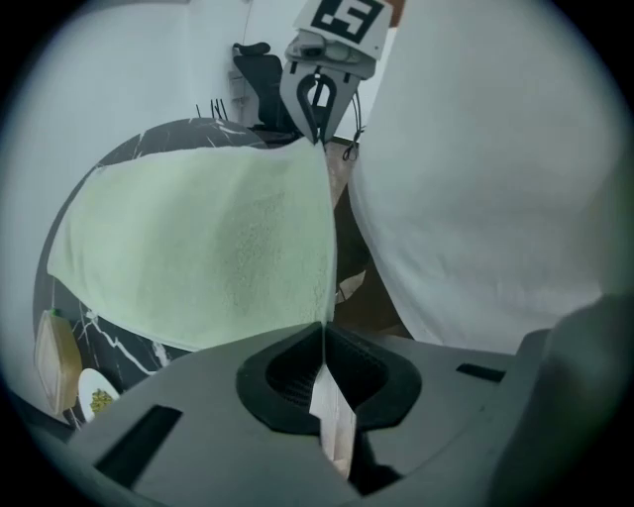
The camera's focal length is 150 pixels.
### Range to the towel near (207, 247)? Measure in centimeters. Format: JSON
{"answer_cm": 14.8}

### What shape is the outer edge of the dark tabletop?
Curved and rounded

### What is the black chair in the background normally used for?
It is normally used for sitting on.

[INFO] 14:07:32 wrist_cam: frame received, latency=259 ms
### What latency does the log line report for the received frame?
The log line reports a latency of 259 ms.

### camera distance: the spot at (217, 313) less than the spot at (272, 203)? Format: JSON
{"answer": true}

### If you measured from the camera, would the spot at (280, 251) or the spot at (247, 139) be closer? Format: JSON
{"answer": "spot at (280, 251)"}

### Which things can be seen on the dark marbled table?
Pale green cloth, white plate with green food-like pieces, yellowish container

